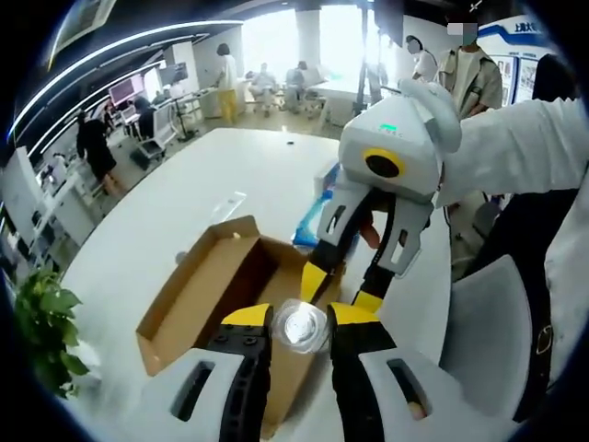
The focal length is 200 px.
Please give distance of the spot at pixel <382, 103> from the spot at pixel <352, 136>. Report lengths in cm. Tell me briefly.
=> About 3.2 centimeters.
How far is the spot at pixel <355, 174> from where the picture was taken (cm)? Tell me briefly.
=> Approximately 14.5 centimeters.
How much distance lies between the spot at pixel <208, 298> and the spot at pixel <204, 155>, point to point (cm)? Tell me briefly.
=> Somewhere around 69.9 centimeters.
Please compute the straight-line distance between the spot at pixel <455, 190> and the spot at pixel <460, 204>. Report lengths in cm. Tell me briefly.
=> Estimated: 202.9 centimeters.
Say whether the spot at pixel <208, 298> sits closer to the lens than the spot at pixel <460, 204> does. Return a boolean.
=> true
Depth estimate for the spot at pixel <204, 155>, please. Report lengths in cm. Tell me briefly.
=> Roughly 75.3 centimeters from the viewpoint.
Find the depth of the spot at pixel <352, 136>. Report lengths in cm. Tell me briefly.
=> Roughly 10.6 centimeters from the viewpoint.
